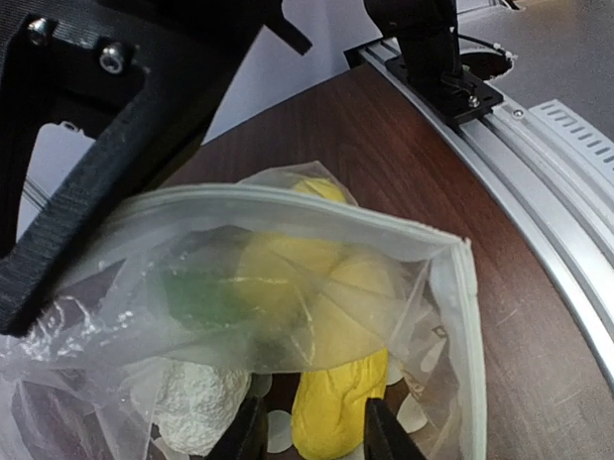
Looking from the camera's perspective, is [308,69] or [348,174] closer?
[348,174]

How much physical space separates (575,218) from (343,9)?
1.539 feet

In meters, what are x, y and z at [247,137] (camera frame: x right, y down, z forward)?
(-0.087, -0.136, 0.474)

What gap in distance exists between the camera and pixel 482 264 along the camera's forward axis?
20.0cm

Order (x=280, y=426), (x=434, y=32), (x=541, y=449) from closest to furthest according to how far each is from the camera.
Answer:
(x=541, y=449) → (x=280, y=426) → (x=434, y=32)

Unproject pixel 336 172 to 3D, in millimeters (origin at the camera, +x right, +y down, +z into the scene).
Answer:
(29, -56, 326)

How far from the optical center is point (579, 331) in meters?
0.141

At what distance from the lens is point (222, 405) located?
0.153 meters

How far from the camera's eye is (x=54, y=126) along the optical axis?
0.509 meters

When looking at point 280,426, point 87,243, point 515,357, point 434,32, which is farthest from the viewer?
point 434,32

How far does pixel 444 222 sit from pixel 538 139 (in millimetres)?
123

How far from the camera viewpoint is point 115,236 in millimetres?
67

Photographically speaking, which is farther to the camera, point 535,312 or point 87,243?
point 535,312

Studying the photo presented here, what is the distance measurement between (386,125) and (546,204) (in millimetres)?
193

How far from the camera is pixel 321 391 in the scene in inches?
5.92

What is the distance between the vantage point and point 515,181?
22.4 centimetres

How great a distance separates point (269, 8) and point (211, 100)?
24mm

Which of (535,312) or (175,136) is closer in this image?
(175,136)

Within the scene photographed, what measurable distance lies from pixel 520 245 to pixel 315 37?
46.0 cm

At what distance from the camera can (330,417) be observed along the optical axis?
145 millimetres

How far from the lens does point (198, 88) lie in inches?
2.48

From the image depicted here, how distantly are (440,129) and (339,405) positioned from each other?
267 mm

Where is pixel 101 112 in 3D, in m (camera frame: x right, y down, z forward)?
(-0.051, -0.029, 0.069)
